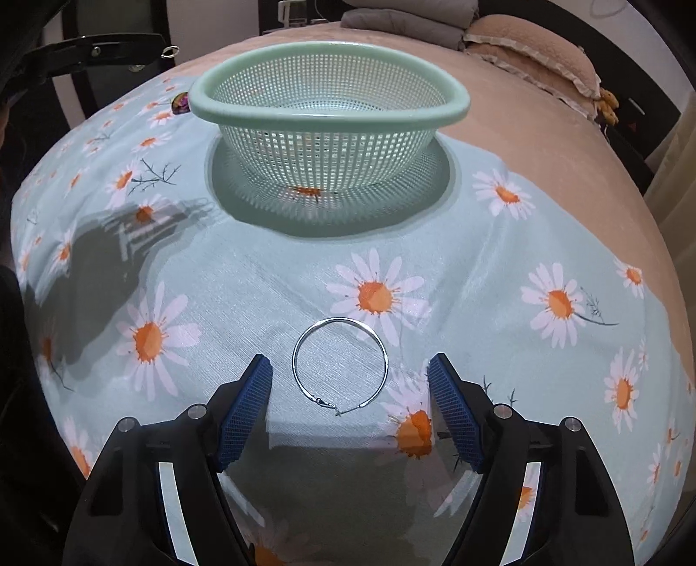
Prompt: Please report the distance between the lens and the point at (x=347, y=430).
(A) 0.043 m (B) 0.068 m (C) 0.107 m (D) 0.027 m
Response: (C) 0.107 m

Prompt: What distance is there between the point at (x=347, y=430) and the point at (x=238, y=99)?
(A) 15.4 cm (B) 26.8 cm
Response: (B) 26.8 cm

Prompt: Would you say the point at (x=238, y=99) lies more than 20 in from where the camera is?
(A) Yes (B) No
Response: (B) No

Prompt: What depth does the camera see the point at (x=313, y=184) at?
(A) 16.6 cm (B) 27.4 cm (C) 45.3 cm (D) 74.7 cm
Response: (A) 16.6 cm

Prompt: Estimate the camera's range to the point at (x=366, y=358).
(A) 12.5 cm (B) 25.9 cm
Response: (A) 12.5 cm

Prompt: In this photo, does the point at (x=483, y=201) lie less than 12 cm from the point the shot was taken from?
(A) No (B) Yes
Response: (A) No

